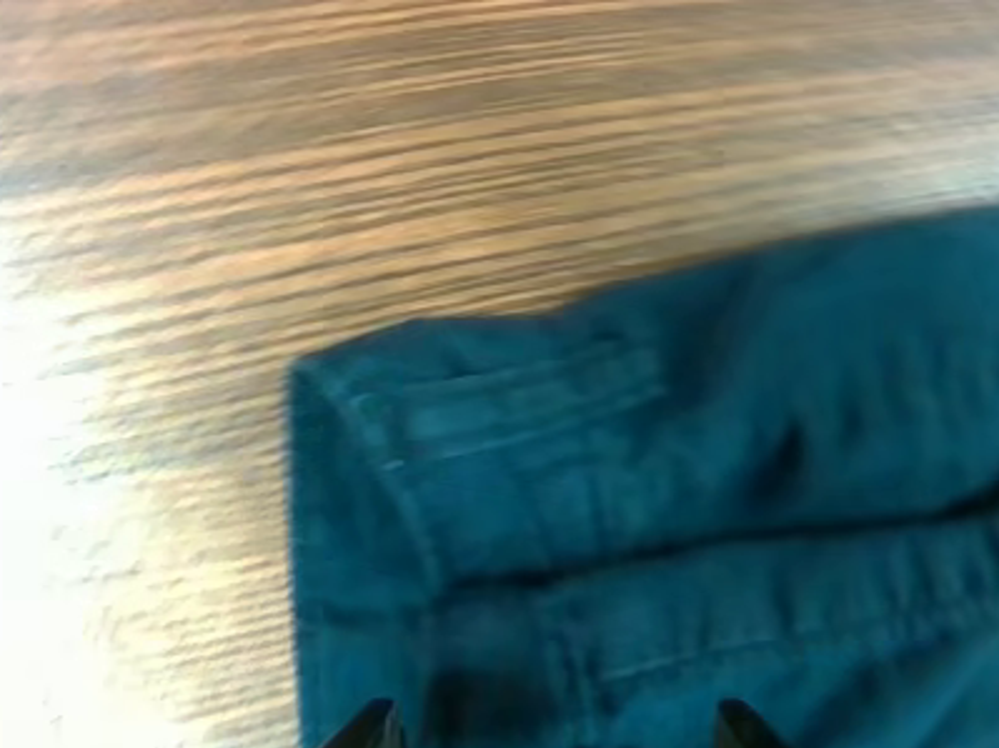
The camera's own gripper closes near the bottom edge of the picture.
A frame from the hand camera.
The blue garment near (905, 479) lies ahead of the gripper tips, along the gripper axis, by 2.2 in.
The side of the gripper that the blue garment near (905, 479) is on is the right.
